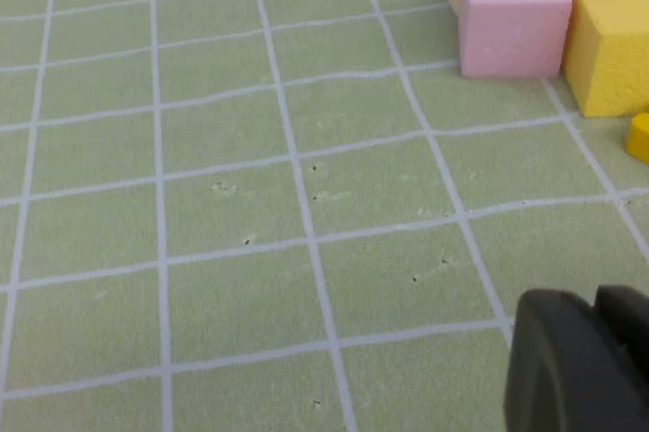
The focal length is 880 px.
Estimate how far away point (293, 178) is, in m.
0.32
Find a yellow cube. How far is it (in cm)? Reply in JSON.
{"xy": [636, 40], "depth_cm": 30.1}
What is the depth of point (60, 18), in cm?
42.0
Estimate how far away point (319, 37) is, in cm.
38.4
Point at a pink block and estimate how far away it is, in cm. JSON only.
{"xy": [517, 5], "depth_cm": 32.1}
